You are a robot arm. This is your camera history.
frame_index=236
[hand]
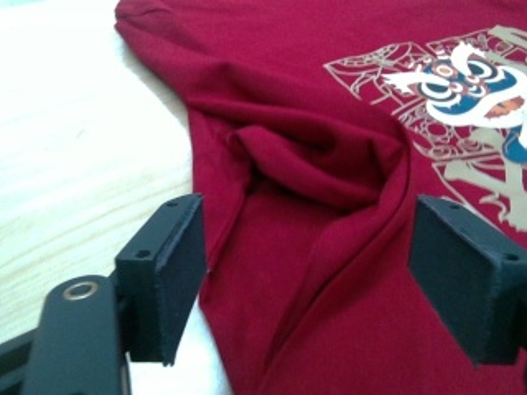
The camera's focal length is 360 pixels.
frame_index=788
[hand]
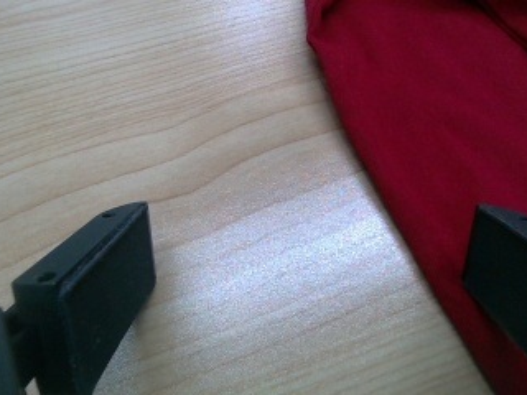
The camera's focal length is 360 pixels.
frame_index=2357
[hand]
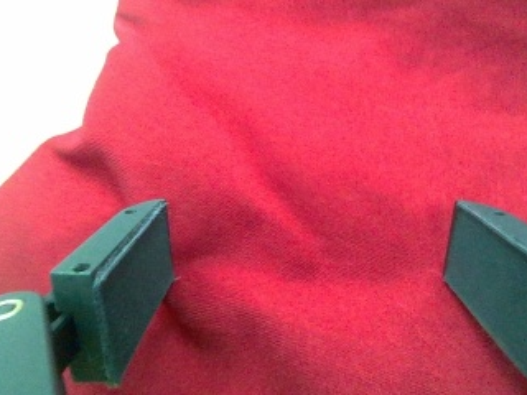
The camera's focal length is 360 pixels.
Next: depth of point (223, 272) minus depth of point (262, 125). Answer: -22 mm
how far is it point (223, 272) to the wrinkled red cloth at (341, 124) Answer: 64 mm
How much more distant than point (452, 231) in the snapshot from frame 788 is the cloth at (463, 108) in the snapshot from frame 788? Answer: 20 mm
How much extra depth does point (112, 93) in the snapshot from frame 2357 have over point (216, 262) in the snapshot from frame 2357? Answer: 26 mm
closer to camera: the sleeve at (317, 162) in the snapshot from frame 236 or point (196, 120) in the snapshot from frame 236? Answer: the sleeve at (317, 162) in the snapshot from frame 236
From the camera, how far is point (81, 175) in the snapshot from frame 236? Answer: 213 mm
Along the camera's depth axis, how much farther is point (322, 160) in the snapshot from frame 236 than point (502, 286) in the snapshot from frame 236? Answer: 127 mm
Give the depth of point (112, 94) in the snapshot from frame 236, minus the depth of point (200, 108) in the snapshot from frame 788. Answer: 128 mm
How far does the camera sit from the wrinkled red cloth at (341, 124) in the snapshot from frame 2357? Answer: 123 mm
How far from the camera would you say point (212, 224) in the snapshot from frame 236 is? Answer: 182 mm
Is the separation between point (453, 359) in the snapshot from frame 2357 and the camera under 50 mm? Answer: no
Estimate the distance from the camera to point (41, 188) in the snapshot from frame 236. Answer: 207 mm
